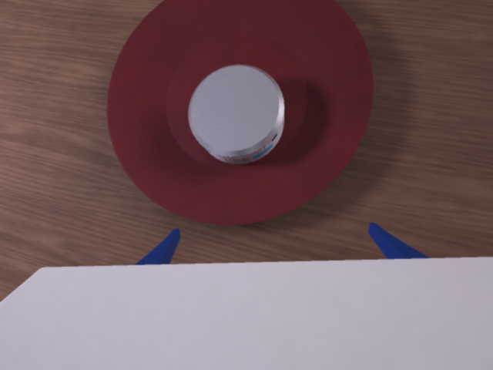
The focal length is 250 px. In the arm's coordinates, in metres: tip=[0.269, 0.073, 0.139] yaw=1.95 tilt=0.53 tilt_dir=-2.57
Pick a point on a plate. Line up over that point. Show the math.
Plate: at (268, 41)
Going straight down, the gripper lands at: (277, 227)
Error right in the image: about -0.001 m
Error up in the image: about 0.189 m
Image right, in the arm's axes = (cos(yaw), sin(yaw)) = (cos(1.95), sin(1.95)) = (-0.370, 0.929)
Image up, in the arm's axes = (-sin(yaw), cos(yaw)) = (-0.929, -0.370)
Move = error right * image right + error up * image up = -0.001 * (-0.370, 0.929) + 0.189 * (-0.929, -0.370) = (-0.175, -0.071) m
Goal = tip + move = (0.269, 0.073) + (-0.175, -0.071) = (0.094, 0.002) m
Distance to move = sqrt((-0.175)^2 + (-0.071)^2) = 0.189 m
Already lined up (within 0.02 m)? 0.189 >= 0.02, so no
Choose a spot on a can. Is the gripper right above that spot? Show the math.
Can: at (237, 113)
Going straight down, the gripper lands at: (277, 227)
Error right in the image: about -0.028 m
Error up in the image: about 0.097 m
Image right, in the arm's axes = (cos(yaw), sin(yaw)) = (cos(1.95), sin(1.95)) = (-0.370, 0.929)
Image up, in the arm's axes = (-sin(yaw), cos(yaw)) = (-0.929, -0.370)
Move = error right * image right + error up * image up = -0.028 * (-0.370, 0.929) + 0.097 * (-0.929, -0.370) = (-0.080, -0.062) m
Goal = tip + move = (0.269, 0.073) + (-0.080, -0.062) = (0.189, 0.011) m
Distance to move = sqrt((-0.080)^2 + (-0.062)^2) = 0.101 m
Lined up (within 0.02 m)? 0.101 >= 0.02, so no
